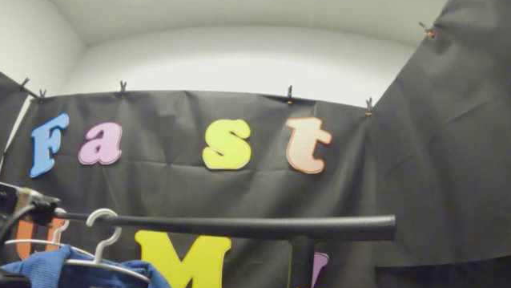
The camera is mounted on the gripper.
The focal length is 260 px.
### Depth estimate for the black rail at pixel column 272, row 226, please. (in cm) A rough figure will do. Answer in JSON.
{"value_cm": 21}

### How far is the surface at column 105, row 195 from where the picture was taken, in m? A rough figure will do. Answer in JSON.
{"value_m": 0.88}

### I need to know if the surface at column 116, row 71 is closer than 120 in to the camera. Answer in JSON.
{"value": true}

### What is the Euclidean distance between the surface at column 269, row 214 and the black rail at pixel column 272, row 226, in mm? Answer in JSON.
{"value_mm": 712}

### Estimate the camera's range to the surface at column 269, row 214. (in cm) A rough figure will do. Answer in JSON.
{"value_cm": 89}

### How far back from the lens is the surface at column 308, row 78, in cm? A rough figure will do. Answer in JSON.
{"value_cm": 212}

